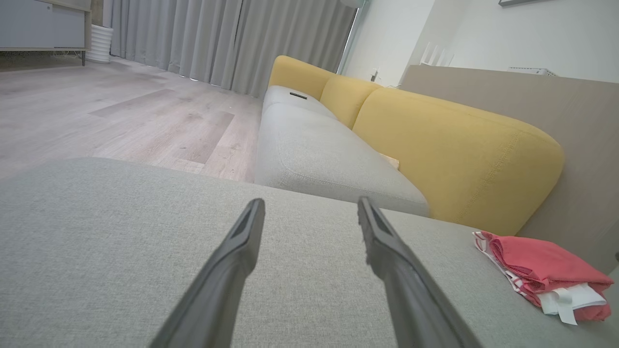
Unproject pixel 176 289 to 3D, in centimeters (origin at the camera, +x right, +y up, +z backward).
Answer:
(-12.0, -9.5, -21.1)

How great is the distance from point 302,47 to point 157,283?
12.395 ft

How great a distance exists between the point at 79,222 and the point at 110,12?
13.305 ft

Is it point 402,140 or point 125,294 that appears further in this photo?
point 402,140

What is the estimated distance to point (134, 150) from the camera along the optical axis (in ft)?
3.662

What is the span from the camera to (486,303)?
32.4 centimetres

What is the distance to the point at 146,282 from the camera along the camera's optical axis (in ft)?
0.682

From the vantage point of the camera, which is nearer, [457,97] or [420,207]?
[420,207]

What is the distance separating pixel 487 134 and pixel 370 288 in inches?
28.66

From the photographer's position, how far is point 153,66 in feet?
10.375

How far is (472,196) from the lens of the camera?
0.741m

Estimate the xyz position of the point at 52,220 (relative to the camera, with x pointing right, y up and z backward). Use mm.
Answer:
(-272, -38, -236)

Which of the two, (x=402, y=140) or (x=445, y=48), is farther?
(x=445, y=48)

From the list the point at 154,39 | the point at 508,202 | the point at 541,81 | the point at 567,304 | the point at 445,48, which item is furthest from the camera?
the point at 154,39

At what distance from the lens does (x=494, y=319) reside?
300 millimetres

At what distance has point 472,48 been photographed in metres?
1.573

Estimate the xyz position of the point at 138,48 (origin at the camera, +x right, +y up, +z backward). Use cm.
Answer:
(-227.8, 182.2, -303.5)

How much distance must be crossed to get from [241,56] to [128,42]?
146.4 centimetres

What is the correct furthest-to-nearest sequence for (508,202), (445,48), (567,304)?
(445,48)
(508,202)
(567,304)

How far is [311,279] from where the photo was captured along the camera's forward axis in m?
0.268

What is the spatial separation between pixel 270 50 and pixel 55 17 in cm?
226.5

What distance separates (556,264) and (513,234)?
0.492m

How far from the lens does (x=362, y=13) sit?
121.27 inches
